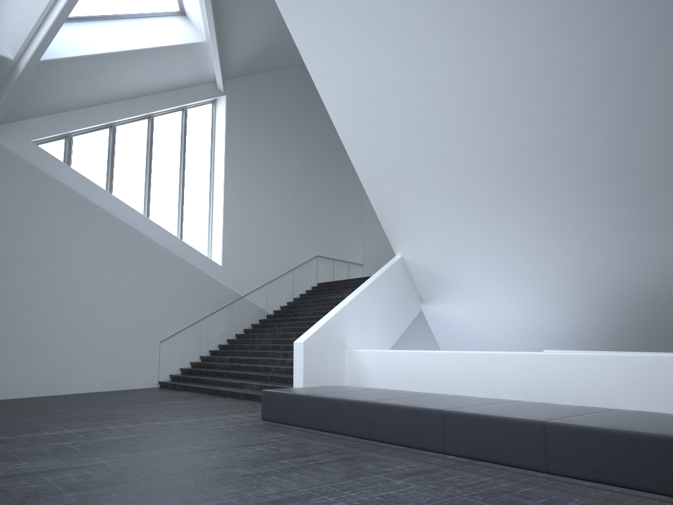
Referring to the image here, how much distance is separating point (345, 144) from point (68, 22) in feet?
23.4

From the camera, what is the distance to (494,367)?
9.97 metres

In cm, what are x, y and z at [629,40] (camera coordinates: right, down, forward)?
(391, -282, 776)

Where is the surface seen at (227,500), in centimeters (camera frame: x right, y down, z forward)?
(-88, 200, 470)

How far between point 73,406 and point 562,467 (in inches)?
388

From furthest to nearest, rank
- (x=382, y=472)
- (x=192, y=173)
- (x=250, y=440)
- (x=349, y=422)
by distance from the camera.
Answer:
(x=192, y=173), (x=250, y=440), (x=349, y=422), (x=382, y=472)

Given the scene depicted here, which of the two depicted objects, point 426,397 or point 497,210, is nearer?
point 426,397

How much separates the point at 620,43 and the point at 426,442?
19.3 feet

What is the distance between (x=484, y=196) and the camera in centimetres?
1227

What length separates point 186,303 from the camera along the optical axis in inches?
694

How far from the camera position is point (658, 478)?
4.34m

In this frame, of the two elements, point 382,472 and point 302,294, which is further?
point 302,294

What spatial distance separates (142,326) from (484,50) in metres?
11.7

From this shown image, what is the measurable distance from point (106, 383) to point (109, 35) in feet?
28.9

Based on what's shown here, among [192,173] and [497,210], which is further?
[192,173]

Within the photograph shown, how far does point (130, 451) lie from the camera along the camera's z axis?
22.4ft

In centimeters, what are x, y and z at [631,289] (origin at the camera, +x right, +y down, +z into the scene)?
(582, 73, 1151)

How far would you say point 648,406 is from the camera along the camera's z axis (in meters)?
7.98

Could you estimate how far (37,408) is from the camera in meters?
11.3

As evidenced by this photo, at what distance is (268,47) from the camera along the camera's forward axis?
20.0 meters

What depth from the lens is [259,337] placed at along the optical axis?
59.4ft

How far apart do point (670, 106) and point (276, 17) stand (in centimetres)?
1339

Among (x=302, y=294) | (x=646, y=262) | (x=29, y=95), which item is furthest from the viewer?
(x=302, y=294)
